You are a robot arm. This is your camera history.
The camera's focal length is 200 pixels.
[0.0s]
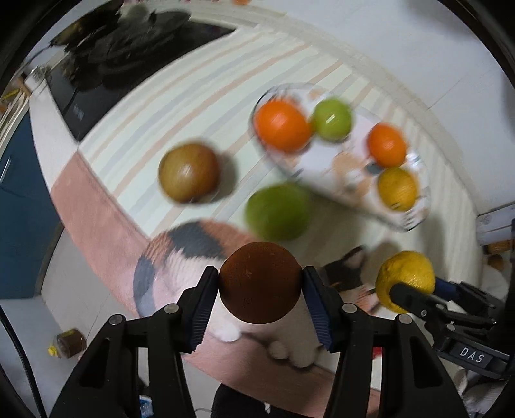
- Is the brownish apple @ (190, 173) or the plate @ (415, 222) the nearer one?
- Of the brownish apple @ (190, 173) and the plate @ (415, 222), nearest the camera position is the brownish apple.
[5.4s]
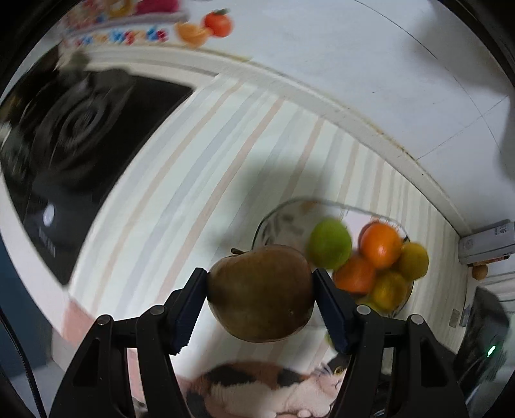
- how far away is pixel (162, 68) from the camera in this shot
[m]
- Along the camera's viewing axis, pixel (162, 68) is 0.297 m out.
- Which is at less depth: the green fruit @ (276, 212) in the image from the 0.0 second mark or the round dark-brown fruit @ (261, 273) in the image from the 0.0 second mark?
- Checking the green fruit @ (276, 212) in the image from the 0.0 second mark against the round dark-brown fruit @ (261, 273) in the image from the 0.0 second mark, the one with less depth is the round dark-brown fruit.
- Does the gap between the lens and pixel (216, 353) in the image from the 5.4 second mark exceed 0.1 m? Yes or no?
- yes
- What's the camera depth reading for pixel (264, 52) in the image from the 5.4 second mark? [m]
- Measured from the camera, pixel (264, 52) in the image from the 5.4 second mark is 0.247 m away.
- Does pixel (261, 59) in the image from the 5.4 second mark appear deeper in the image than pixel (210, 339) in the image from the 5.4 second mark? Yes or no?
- yes
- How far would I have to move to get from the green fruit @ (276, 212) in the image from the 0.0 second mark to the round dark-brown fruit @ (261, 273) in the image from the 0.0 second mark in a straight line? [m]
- Going straight from the green fruit @ (276, 212) in the image from the 0.0 second mark to the round dark-brown fruit @ (261, 273) in the image from the 0.0 second mark covers 0.069 m.
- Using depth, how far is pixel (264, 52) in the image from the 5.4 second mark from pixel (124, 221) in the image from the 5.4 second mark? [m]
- The actual distance between pixel (264, 52) in the image from the 5.4 second mark and pixel (124, 221) in the image from the 5.4 second mark is close to 0.344 m.
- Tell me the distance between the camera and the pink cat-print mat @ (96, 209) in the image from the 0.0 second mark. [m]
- The distance from the camera to the pink cat-print mat @ (96, 209) in the image from the 0.0 second mark is 0.191 m.
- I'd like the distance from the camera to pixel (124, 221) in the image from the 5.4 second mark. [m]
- Pixel (124, 221) in the image from the 5.4 second mark lies at roughly 0.223 m from the camera.
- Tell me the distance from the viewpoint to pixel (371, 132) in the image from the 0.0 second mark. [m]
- The camera sees pixel (371, 132) in the image from the 0.0 second mark at a depth of 0.214 m.
